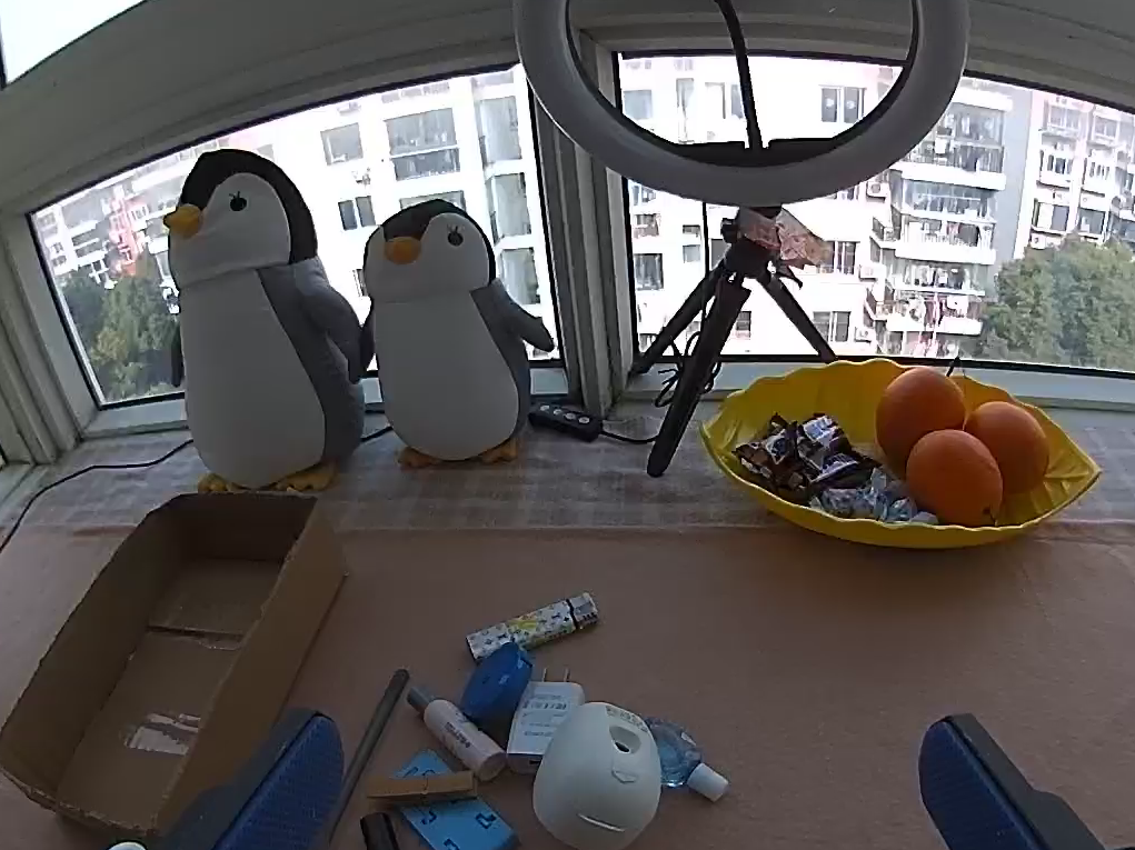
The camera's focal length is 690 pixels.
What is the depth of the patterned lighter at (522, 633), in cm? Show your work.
True size: about 8.2 cm
Opposite edges: (470, 653), (596, 606)
Size in the image = sqrt((596 - 470)^2 + (653 - 606)^2) = 134 px
Depth = focal length * true size / size in the image = 690 * 8.2 / 134 = 42.2 cm
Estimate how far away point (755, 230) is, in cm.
42.8
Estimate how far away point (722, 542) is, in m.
0.469
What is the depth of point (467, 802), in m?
0.323
